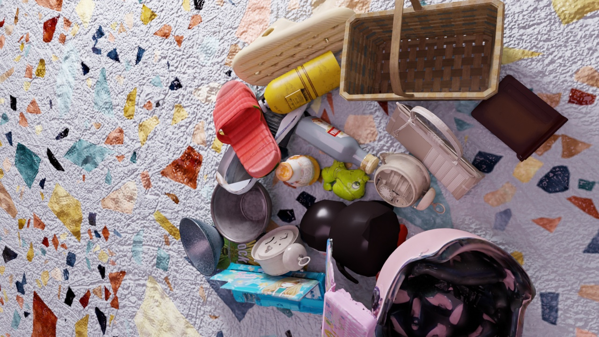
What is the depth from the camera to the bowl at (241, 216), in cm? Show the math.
Edges: (210, 212), (272, 212)
True size across the view ≈ 13.1 cm
Size in pixels = 272 - 210 = 62 px
Focal length ≈ 430 px
Distance from the camera = focal length · true size / size in pixels = 430 · 13.1 / 62 = 90.9 cm
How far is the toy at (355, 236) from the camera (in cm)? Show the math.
Edges: (299, 230), (400, 230)
True size across the view ≈ 18.4 cm
Size in pixels = 400 - 299 = 101 px
Distance from the camera = focal length · true size / size in pixels = 430 · 18.4 / 101 = 78.3 cm
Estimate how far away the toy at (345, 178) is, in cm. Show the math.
Edges: (320, 172), (365, 189)
True size across the view ≈ 9.2 cm
Size in pixels = √((365 - 320)² + (189 - 172)²) = 48 px
Distance from the camera = focal length · true size / size in pixels = 430 · 9.2 / 48 = 82.4 cm
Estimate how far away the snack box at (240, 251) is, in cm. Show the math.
Edges: (217, 265), (258, 265)
True size across the view ≈ 9.2 cm
Size in pixels = 258 - 217 = 41 px
Distance from the camera = focal length · true size / size in pixels = 430 · 9.2 / 41 = 96.5 cm
